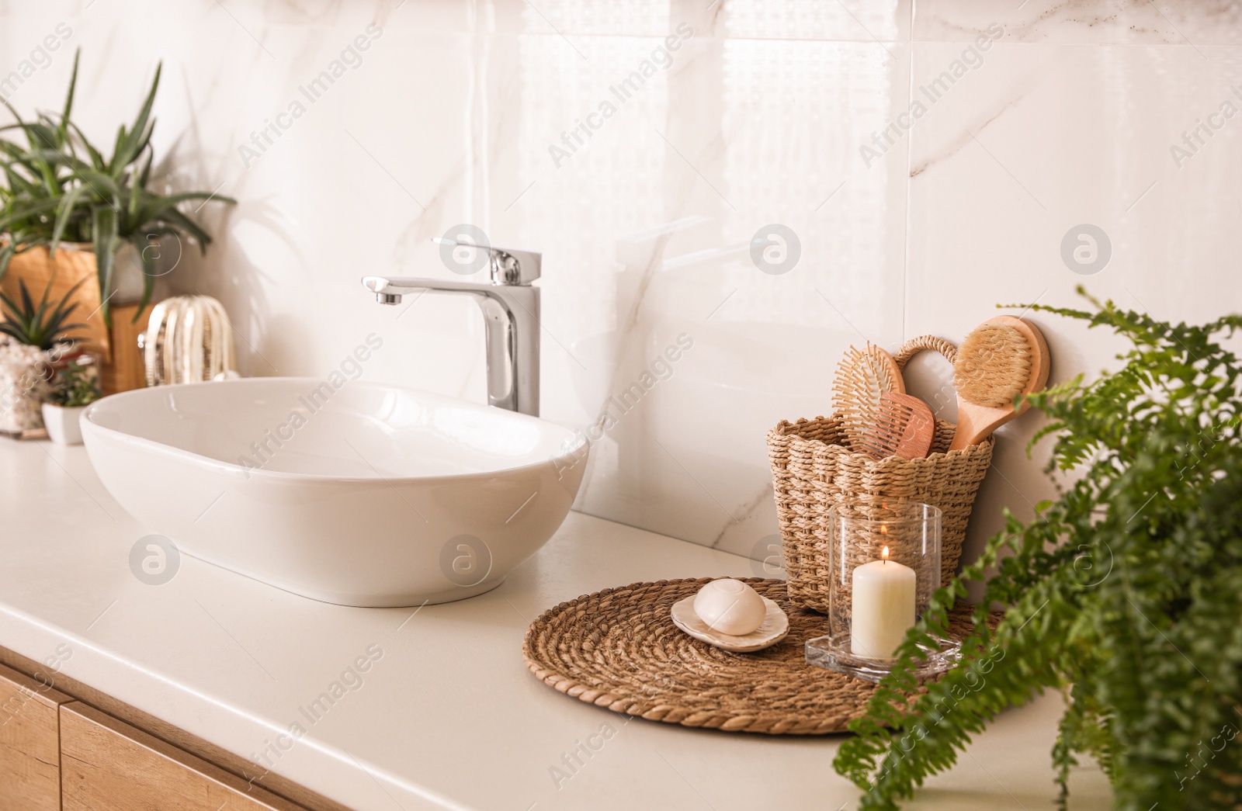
the wooden body brush at (997,376) width = 0.2ft.
the wicker basket at (862,486) - width = 0.6ft.
sensor-to-lit pillar candle at (881,608) distance = 4.3ft.
the glass candle holder at (879,589) real-world length = 0.4ft.
